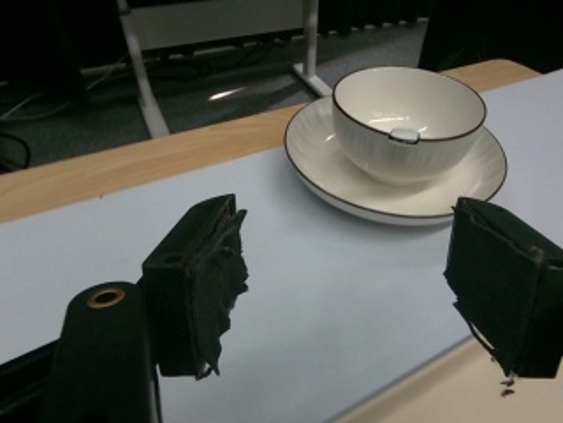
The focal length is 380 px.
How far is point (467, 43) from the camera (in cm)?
140.4
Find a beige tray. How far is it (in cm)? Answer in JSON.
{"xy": [447, 392], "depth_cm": 19.7}
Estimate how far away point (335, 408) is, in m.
0.194
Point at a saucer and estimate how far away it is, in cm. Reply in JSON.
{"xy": [417, 205], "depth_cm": 29.5}
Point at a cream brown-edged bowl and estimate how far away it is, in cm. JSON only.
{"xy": [409, 113], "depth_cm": 33.4}
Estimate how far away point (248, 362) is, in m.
0.209
